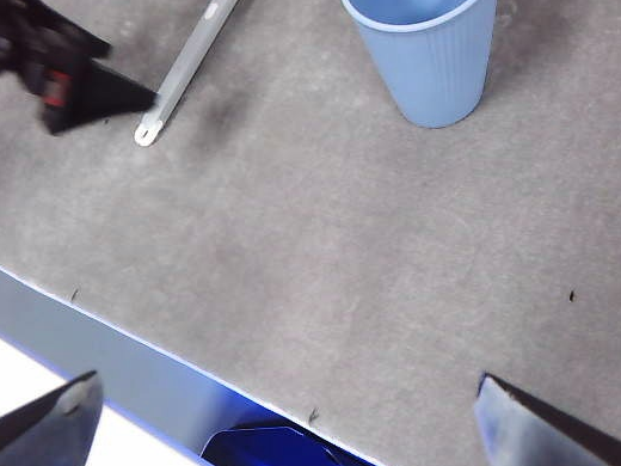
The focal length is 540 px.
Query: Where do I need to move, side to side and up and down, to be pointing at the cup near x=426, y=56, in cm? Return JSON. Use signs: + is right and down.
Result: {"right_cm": 7, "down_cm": -8}
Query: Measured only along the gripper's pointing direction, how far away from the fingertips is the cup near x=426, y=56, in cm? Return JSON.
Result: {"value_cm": 19}
